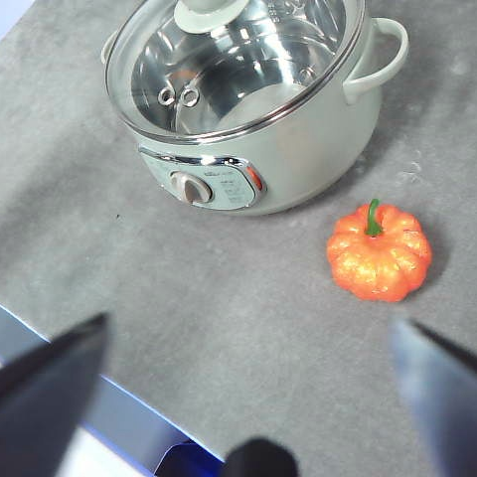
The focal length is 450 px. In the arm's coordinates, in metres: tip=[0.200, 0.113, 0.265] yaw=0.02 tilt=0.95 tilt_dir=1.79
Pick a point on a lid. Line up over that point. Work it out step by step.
Lid: at (234, 59)
Spot straight below the gripper: (341, 441)
Offset right in the image: about -0.074 m
Offset up in the image: about 0.392 m
Image right, in the arm's axes = (cos(yaw), sin(yaw)) = (cos(0.02), sin(0.02)) = (1.000, 0.020)
Image up, in the arm's axes = (-sin(yaw), cos(yaw)) = (-0.020, 1.000)
Move = offset right * image right + offset up * image up = -0.074 * (1.000, 0.020) + 0.392 * (-0.020, 1.000) = (-0.082, 0.391) m
Goal = tip + move = (0.200, 0.113) + (-0.082, 0.391) = (0.118, 0.504) m
Distance to move = sqrt((-0.082)^2 + 0.391^2) = 0.400 m
Lined up before moving (within 0.02 m)? 0.400 >= 0.02, so no
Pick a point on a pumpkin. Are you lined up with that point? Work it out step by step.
Pumpkin: at (380, 252)
Spot straight below the gripper: (341, 441)
Offset right in the image: about 0.050 m
Offset up in the image: about 0.127 m
Image right, in the arm's axes = (cos(yaw), sin(yaw)) = (cos(0.02), sin(0.02)) = (1.000, 0.020)
Image up, in the arm's axes = (-sin(yaw), cos(yaw)) = (-0.020, 1.000)
Move = offset right * image right + offset up * image up = 0.050 * (1.000, 0.020) + 0.127 * (-0.020, 1.000) = (0.047, 0.128) m
Goal = tip + move = (0.200, 0.113) + (0.047, 0.128) = (0.247, 0.241) m
Distance to move = sqrt(0.047^2 + 0.128^2) = 0.136 m
Lined up (within 0.02 m)? 0.136 >= 0.02, so no
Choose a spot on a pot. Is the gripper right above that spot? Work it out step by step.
Pot: at (283, 148)
Spot straight below the gripper: (341, 441)
Offset right in the image: about -0.014 m
Offset up in the image: about 0.202 m
Image right, in the arm's axes = (cos(yaw), sin(yaw)) = (cos(0.02), sin(0.02)) = (1.000, 0.020)
Image up, in the arm's axes = (-sin(yaw), cos(yaw)) = (-0.020, 1.000)
Move = offset right * image right + offset up * image up = -0.014 * (1.000, 0.020) + 0.202 * (-0.020, 1.000) = (-0.018, 0.202) m
Goal = tip + move = (0.200, 0.113) + (-0.018, 0.202) = (0.182, 0.315) m
Distance to move = sqrt((-0.018)^2 + 0.202^2) = 0.203 m
Lined up (within 0.02 m)? 0.203 >= 0.02, so no
